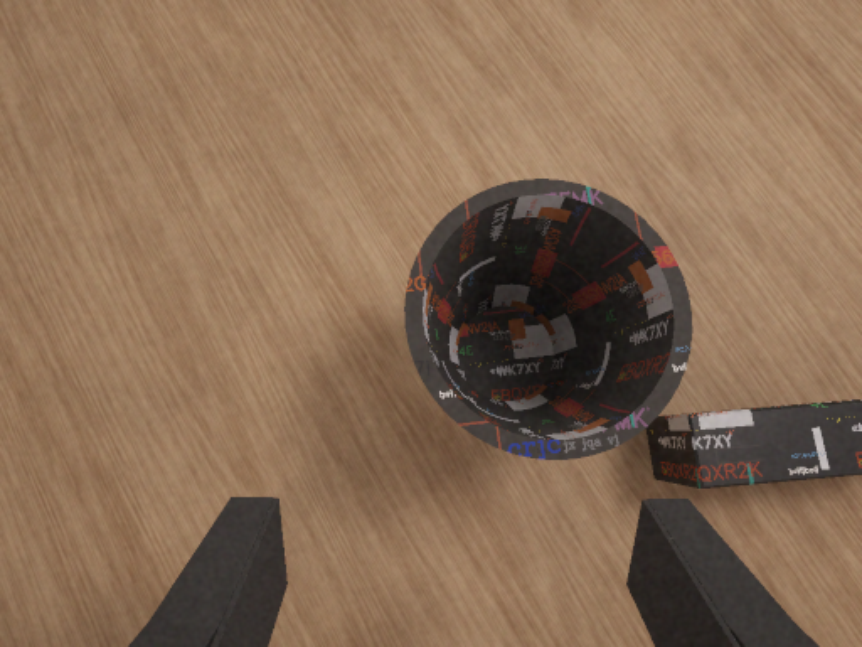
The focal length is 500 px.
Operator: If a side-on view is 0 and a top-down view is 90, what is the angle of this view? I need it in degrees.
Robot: roughly 78°
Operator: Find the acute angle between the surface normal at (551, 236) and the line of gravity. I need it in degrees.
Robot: roughly 81°
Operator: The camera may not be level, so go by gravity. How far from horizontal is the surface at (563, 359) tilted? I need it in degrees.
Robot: roughly 76°
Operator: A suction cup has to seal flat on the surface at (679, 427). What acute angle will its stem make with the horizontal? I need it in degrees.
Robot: roughly 0°
